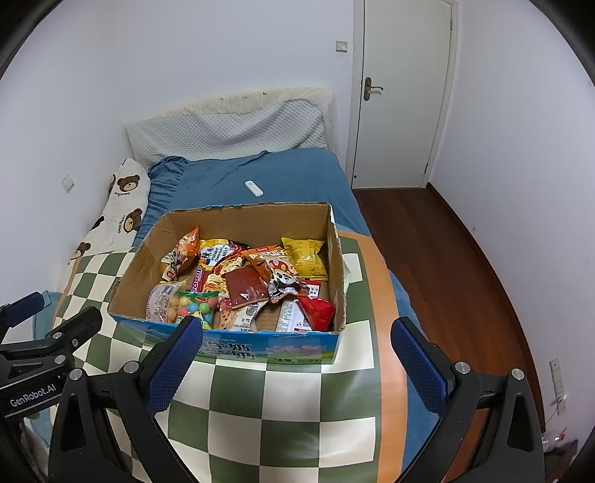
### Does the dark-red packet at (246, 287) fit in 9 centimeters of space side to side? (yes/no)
yes

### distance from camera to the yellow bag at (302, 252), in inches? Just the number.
15.2

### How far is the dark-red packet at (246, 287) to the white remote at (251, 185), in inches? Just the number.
38.1

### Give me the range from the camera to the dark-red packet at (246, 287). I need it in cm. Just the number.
33.1

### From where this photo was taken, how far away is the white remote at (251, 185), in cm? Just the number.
119.2

